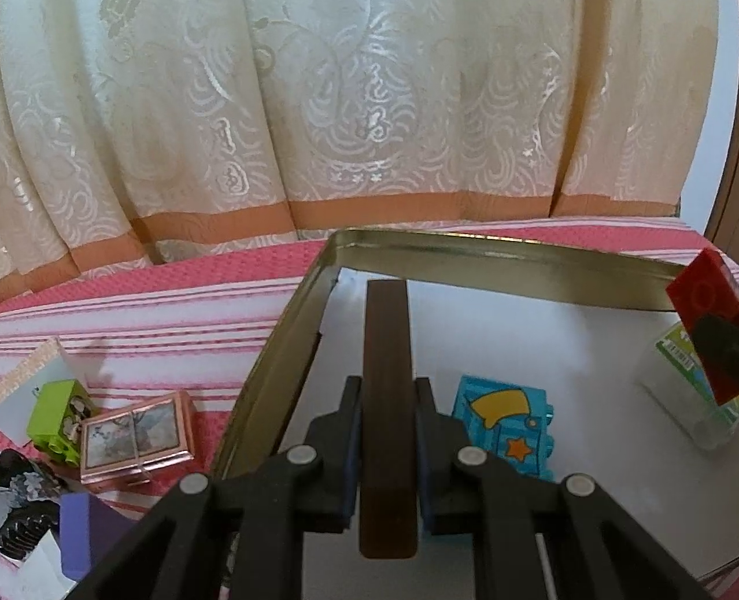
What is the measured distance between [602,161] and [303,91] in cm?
30.8

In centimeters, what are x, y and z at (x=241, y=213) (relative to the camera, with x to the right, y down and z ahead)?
(-11.2, -7.5, 29.0)

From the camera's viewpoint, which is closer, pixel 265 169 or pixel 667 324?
pixel 667 324

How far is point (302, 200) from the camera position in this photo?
30.1 centimetres

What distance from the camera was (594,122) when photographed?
260mm

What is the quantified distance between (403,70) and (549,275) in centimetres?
18.6

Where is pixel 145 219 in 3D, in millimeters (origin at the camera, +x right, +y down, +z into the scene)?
(-225, -80, 296)

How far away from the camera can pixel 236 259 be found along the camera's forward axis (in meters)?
0.296

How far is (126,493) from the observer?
130 mm

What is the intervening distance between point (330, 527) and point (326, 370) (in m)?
0.124

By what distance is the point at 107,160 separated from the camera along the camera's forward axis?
0.242 metres

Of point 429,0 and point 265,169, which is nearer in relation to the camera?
point 429,0

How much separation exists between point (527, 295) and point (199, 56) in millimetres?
292

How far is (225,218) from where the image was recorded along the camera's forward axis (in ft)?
0.951

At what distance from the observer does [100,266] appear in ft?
0.924

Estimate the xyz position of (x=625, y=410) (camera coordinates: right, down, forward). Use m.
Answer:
(0.142, 0.062, 0.151)

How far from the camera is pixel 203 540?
0.054m

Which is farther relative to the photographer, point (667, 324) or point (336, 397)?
point (667, 324)

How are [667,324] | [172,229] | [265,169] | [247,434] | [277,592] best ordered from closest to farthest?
[277,592], [247,434], [667,324], [265,169], [172,229]

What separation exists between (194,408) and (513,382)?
0.575 ft

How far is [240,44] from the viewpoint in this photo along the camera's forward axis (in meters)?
0.197

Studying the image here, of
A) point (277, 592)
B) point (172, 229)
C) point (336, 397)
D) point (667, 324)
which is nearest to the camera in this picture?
point (277, 592)

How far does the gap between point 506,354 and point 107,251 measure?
1.160 ft
